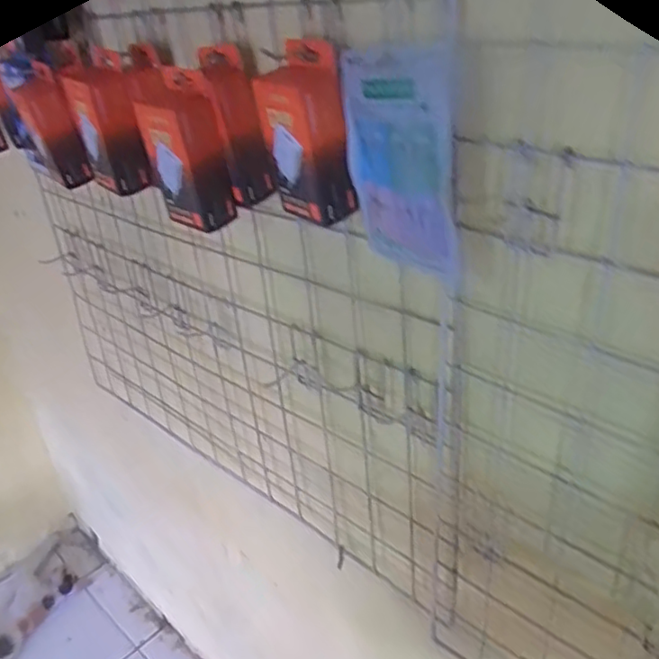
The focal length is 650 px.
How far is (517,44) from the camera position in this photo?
362 mm

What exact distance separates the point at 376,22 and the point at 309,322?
29.5 cm

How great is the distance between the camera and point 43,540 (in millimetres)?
1759

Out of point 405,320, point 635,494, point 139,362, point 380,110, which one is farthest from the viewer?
point 139,362

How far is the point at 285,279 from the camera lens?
623mm

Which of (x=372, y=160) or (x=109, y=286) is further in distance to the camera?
(x=109, y=286)

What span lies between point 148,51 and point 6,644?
1481mm

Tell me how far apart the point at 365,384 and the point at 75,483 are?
4.221ft

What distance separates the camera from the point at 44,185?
91.1 centimetres

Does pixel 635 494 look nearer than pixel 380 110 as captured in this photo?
No

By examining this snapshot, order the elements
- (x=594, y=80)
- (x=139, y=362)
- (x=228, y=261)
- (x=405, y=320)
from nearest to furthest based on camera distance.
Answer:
(x=594, y=80) → (x=405, y=320) → (x=228, y=261) → (x=139, y=362)

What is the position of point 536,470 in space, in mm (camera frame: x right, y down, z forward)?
(158, 108, 495)

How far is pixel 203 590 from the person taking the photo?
1450 millimetres

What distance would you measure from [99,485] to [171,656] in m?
0.440

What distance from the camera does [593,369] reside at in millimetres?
424

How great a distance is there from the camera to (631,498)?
464 mm

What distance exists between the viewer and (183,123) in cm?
51.0

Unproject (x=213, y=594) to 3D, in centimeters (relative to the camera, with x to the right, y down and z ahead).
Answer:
(-25.3, 58.0, 141.5)

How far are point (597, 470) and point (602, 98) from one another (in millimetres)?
261

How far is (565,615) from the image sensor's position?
0.528 meters

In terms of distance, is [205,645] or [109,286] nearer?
[109,286]

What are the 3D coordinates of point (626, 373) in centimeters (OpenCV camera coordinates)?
(18.7, 2.8, 40.8)

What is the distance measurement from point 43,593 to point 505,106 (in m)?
1.718
